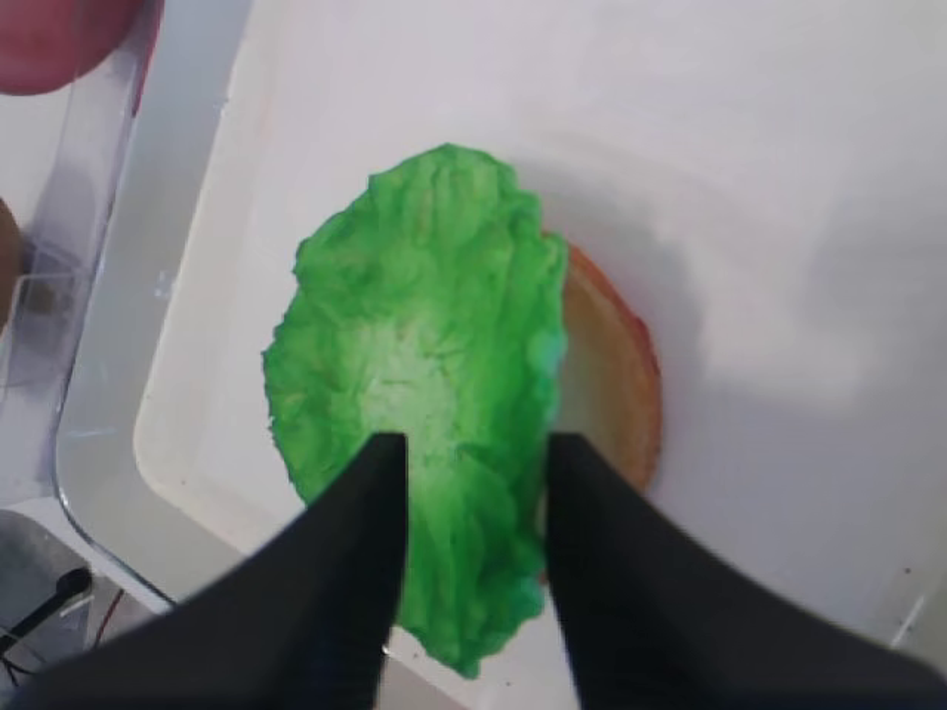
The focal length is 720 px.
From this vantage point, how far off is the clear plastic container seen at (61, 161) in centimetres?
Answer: 27.1 centimeters.
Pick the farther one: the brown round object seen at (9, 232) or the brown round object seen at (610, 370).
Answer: The brown round object seen at (9, 232) lies farther out.
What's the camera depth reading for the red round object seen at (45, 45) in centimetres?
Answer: Its depth is about 20.8 centimeters.
